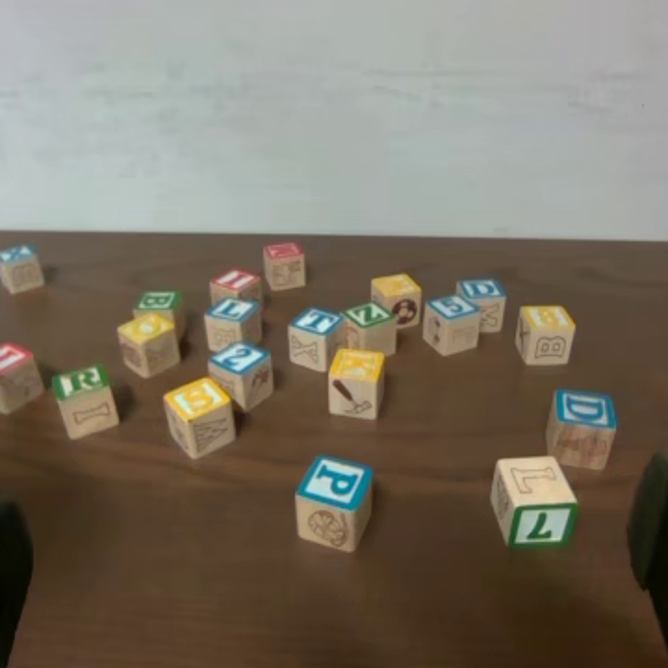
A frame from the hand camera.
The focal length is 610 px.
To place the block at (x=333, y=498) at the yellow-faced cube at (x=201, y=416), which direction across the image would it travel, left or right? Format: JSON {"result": "left"}
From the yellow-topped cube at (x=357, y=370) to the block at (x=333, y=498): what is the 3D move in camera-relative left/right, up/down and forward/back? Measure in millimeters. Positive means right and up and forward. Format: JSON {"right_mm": -16, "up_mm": -55, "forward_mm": -86}
